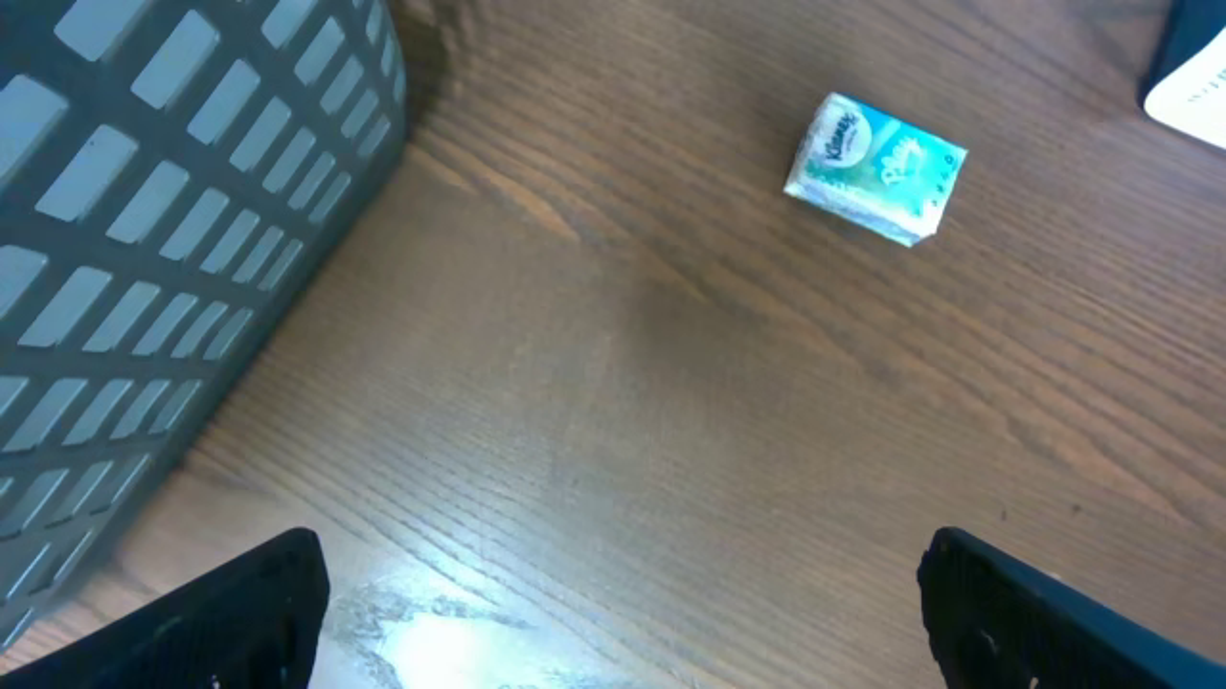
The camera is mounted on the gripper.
Would taping a card over the right half of the image leave the teal pack mostly uncovered?
no
To centre the teal pack by extending the frame, which side should I extend, right or left?
right
